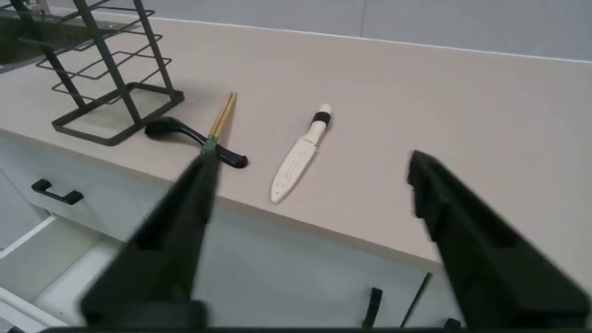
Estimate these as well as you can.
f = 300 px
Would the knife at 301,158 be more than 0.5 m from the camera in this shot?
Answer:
No.
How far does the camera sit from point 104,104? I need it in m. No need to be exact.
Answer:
That's 0.47 m.
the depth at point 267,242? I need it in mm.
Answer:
Close to 358 mm.
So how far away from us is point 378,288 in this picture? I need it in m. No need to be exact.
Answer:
That's 0.34 m.
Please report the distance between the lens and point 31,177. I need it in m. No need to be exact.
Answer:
Roughly 0.53 m from the viewpoint.
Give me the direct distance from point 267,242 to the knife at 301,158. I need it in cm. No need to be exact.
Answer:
The distance is about 11 cm.
